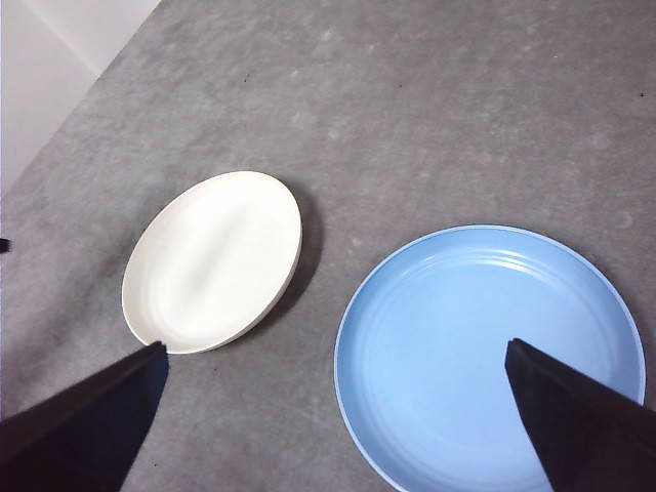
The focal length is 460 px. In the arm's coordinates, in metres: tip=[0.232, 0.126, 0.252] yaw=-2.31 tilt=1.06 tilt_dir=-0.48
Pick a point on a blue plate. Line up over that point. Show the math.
Blue plate: at (432, 320)
Where the gripper would land: (485, 490)
Gap right in the image ≈ -0.017 m
Gap up in the image ≈ 0.115 m
Image right, in the arm's axes = (cos(yaw), sin(yaw)) = (cos(-2.31), sin(-2.31)) = (-0.674, -0.739)
Image up, in the arm's axes = (-sin(yaw), cos(yaw)) = (0.739, -0.674)
Move = gap right × image right + gap up × image up = -0.017 × (-0.674, -0.739) + 0.115 × (0.739, -0.674) = (0.096, -0.065) m
Target = tip + move = (0.232, 0.126) + (0.096, -0.065) = (0.328, 0.061) m
Distance to move = √(0.096² + (-0.065)²) = 0.116 m
Lined up before the move (within 0.02 m)? 0.116 ≥ 0.02, so no
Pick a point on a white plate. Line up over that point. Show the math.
White plate: at (212, 263)
Where the gripper would land: (485, 490)
Gap right in the image ≈ -0.222 m
Gap up in the image ≈ 0.210 m
Image right, in the arm's axes = (cos(yaw), sin(yaw)) = (cos(-2.31), sin(-2.31)) = (-0.674, -0.739)
Image up, in the arm's axes = (-sin(yaw), cos(yaw)) = (0.739, -0.674)
Move = gap right × image right + gap up × image up = -0.222 × (-0.674, -0.739) + 0.210 × (0.739, -0.674) = (0.305, 0.023) m
Target = tip + move = (0.232, 0.126) + (0.305, 0.023) = (0.537, 0.149) m
Distance to move = √(0.305² + 0.023²) = 0.306 m
Lined up before the move (within 0.02 m)? 0.306 ≥ 0.02, so no
